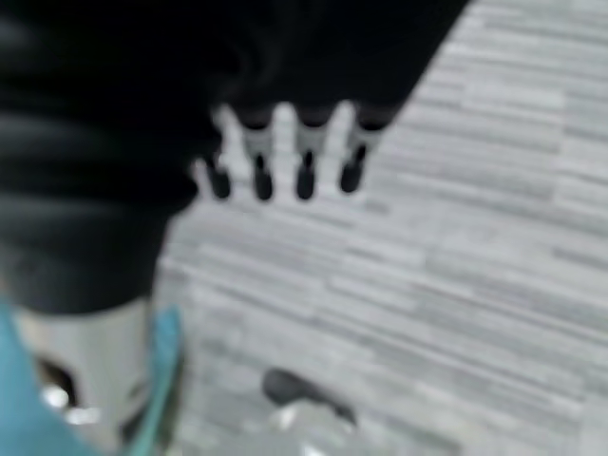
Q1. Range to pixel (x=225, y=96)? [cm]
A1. 6.7

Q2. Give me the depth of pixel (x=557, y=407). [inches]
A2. 17.8

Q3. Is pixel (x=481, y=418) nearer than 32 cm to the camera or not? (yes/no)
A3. No

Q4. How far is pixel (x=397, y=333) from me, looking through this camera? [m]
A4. 0.530

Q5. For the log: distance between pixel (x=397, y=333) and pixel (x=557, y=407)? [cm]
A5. 24.8

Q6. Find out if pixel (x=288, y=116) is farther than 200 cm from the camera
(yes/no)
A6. No

